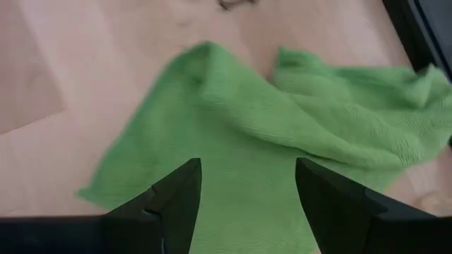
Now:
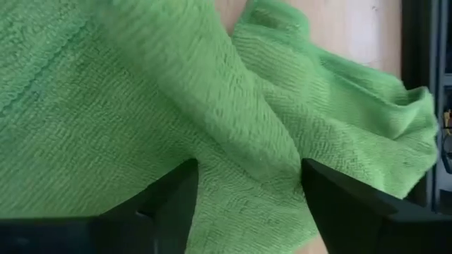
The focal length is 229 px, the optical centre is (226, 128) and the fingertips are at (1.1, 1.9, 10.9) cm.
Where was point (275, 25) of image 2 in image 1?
[297, 64]
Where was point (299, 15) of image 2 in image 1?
[310, 54]
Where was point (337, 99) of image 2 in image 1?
[358, 95]
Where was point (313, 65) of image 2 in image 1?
[330, 79]
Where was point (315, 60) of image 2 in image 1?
[331, 75]
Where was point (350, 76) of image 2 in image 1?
[363, 76]
